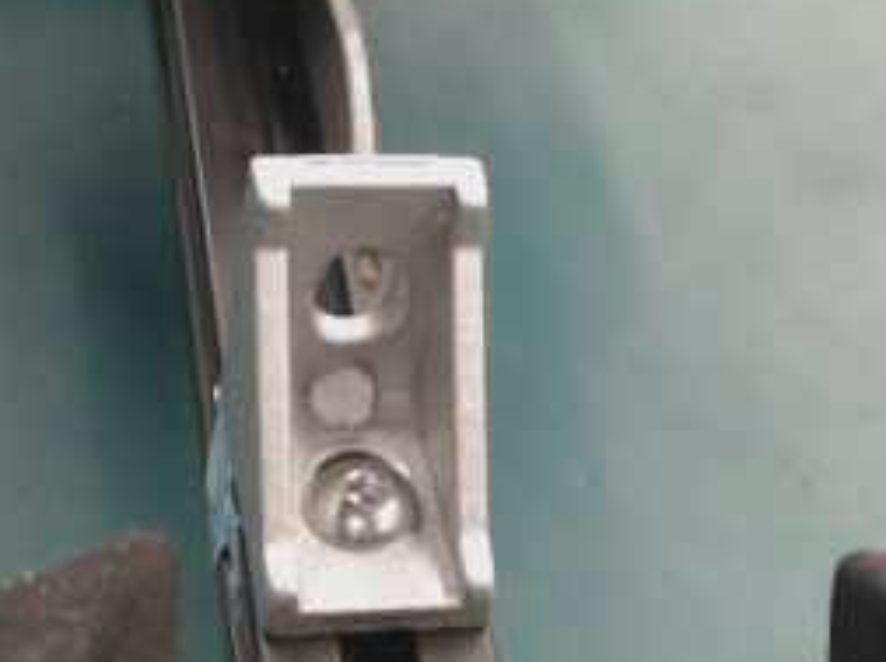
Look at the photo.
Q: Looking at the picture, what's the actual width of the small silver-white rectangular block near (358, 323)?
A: About 22 millimetres.
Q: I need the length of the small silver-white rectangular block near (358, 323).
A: About 38 millimetres.
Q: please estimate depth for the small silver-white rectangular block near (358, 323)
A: About 188 millimetres.
